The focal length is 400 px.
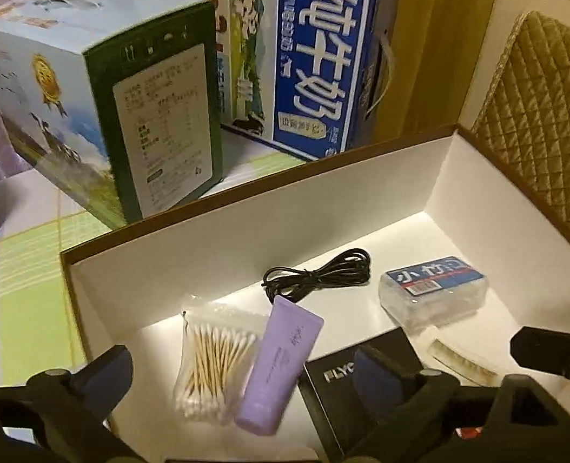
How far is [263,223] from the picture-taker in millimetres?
295

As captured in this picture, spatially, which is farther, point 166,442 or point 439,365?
point 439,365

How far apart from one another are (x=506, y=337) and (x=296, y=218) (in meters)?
0.231

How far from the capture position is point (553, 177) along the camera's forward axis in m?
0.622

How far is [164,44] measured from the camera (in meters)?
0.270

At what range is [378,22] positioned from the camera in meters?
0.335

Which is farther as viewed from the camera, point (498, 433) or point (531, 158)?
point (531, 158)

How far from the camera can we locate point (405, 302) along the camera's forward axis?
0.305m

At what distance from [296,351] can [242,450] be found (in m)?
0.083

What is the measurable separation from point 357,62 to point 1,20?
1.172 ft

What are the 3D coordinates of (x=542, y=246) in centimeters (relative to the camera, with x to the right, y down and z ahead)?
(22.3, 0.9, 29.7)

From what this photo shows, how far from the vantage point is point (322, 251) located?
0.370m

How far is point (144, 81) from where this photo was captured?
27.4cm

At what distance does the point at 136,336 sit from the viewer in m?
0.304

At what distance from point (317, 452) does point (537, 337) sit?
0.596 ft

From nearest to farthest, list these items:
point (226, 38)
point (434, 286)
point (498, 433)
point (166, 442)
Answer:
point (498, 433) < point (166, 442) < point (434, 286) < point (226, 38)

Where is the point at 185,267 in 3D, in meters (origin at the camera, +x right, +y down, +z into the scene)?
(-0.071, 0.026, 0.283)

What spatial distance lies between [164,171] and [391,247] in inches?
8.95

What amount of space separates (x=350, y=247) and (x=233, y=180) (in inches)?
5.94

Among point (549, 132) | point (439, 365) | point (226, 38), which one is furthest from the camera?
point (549, 132)

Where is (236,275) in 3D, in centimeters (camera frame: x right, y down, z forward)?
(-3.9, 3.5, 32.4)

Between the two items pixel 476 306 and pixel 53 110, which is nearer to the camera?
pixel 53 110

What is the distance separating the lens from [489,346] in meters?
0.326
